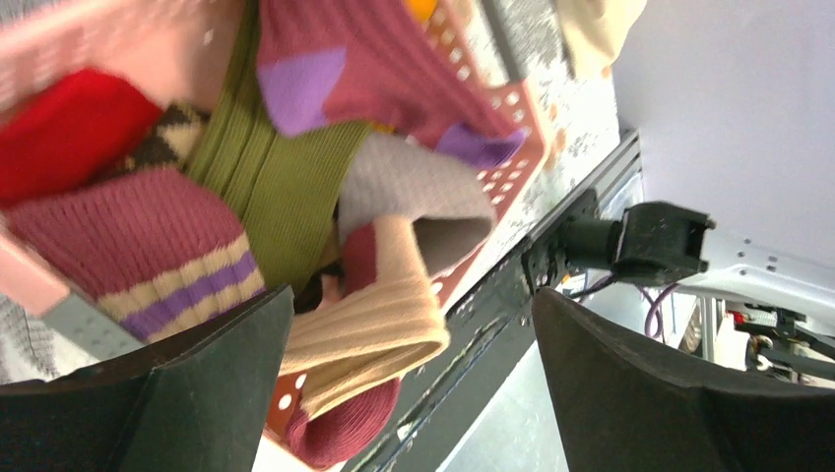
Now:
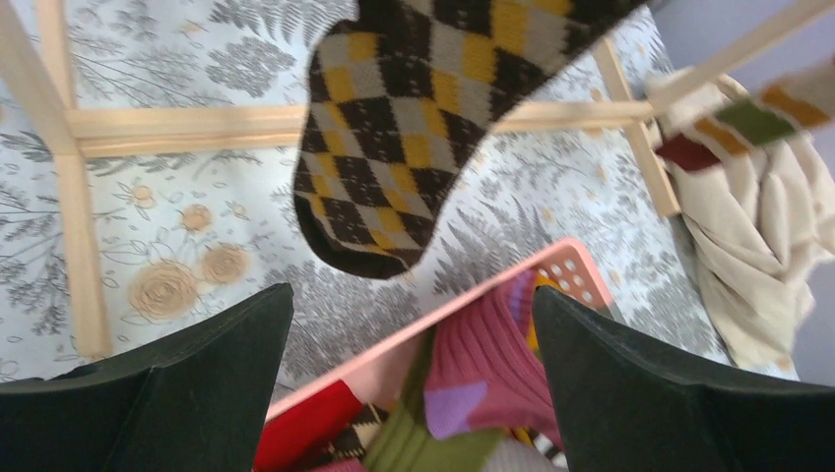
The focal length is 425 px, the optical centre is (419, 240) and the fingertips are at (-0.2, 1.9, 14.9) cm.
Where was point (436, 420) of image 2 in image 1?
[282, 109]
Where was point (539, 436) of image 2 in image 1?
[407, 136]
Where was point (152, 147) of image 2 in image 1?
out of view
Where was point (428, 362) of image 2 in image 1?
[258, 29]
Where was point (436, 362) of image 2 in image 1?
[269, 23]
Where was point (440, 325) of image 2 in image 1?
out of view
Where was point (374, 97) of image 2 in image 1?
out of view
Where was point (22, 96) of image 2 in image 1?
out of view
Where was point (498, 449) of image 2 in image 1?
[366, 143]
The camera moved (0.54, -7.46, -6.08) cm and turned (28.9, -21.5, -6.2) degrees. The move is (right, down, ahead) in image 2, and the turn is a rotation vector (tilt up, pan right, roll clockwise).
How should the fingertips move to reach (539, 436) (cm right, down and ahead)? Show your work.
In image 1: (407, 136)
Lens distortion: small
Corrected for the turn = (407, 136) rotated by (-28.9, 21.5, 6.2) degrees = (577, 367)
Disparity in y = 367 − 436 = -69 px
Pixels from centre = 367 − 240 = 127 px
Depth = (focal length × move down − pixels from centre × move ahead) / disparity = (425 × (-7.46) − 127 × (-6.08)) / (-69) = (-3170.5 − (-772.16)) / (-69) = -2398.34 / (-69) = 34.8 cm
Right of the camera ≈ 9.9 cm
Down from the camera ≈ 16.2 cm
From the fingertips = (right, down, depth) − fingertips = (9.9, 16.2, 34.8) − (-0.2, 1.9, 14.9) = (10.1, 14.3, 19.9) cm
Would closing now pinch that exact spot? no
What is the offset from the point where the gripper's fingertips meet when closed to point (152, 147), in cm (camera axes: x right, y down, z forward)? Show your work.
In image 1: out of view, so can't triangulate
Depth ≈ 29.3 cm
Right of the camera ≈ -18.7 cm
Down from the camera ≈ -6.5 cm
From the fingertips = (right, down, depth) − fingertips = (-18.7, -6.5, 29.3) − (-0.2, 1.9, 14.9) = (-18.5, -8.4, 14.4) cm
Would closing now pinch that exact spot? no
